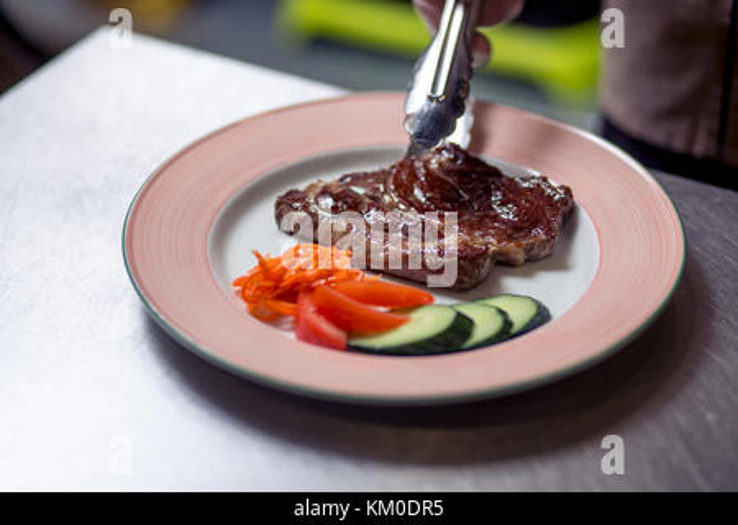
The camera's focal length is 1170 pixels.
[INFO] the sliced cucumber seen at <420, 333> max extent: 6 cm.
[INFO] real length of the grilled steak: 16 cm.
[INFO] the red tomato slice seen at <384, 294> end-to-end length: 5 cm.
